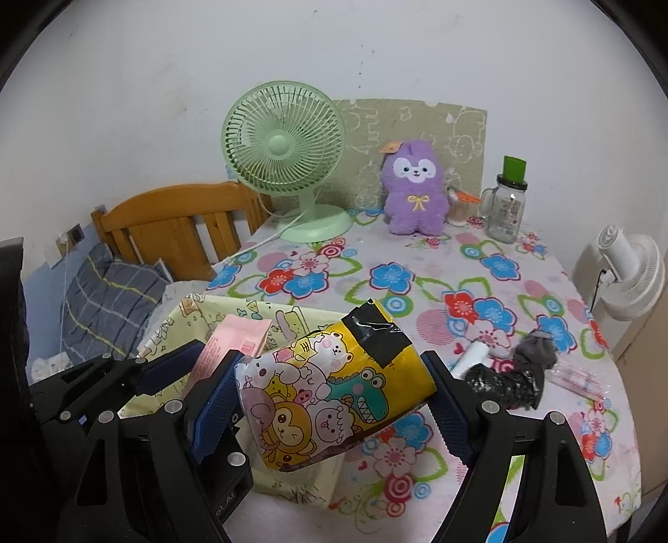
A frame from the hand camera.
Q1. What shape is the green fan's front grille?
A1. Round

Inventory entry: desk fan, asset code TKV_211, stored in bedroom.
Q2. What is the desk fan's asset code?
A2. The desk fan's asset code is TKV_211.

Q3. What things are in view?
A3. Fans, a plush toy, a bottle, a table, a pillow, a cartoon-print packet

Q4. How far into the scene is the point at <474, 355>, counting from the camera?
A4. Around 25.7 centimetres.

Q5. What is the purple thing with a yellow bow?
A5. A plush toy

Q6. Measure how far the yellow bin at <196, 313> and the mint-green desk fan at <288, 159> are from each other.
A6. Around 28.3 centimetres.

